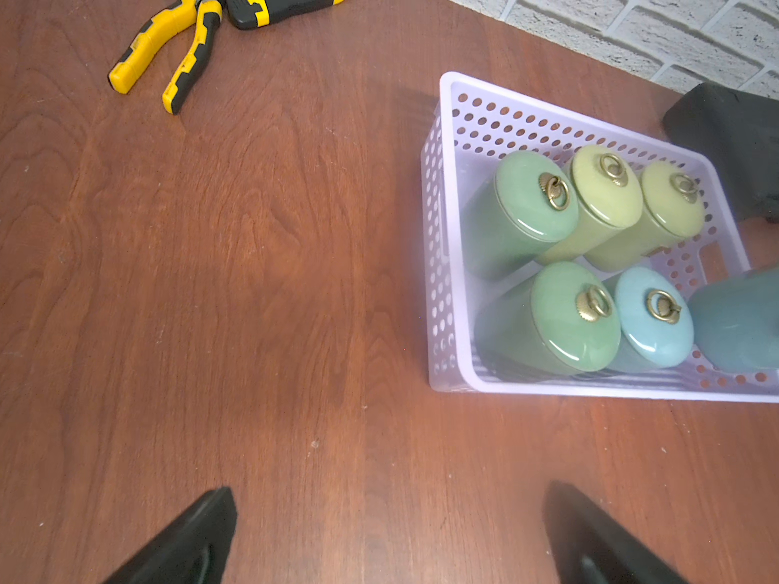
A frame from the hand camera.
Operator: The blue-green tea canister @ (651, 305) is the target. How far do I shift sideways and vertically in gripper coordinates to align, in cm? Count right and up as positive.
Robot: (20.0, -3.0)
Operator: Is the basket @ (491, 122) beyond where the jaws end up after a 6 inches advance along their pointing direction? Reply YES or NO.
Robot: YES.
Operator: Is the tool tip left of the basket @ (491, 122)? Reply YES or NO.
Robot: YES.
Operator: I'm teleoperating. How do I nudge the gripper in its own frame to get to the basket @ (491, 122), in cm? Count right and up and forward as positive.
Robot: (10.0, 8.8, 32.0)
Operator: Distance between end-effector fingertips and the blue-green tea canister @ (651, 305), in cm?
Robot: 26.4
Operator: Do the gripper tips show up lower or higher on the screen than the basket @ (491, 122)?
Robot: Lower.
